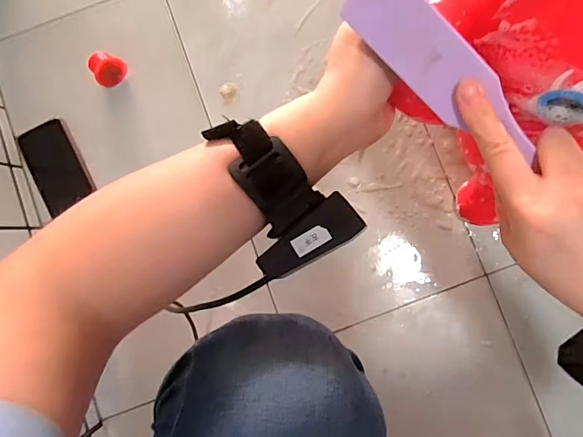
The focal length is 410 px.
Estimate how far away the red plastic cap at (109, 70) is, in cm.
61.0
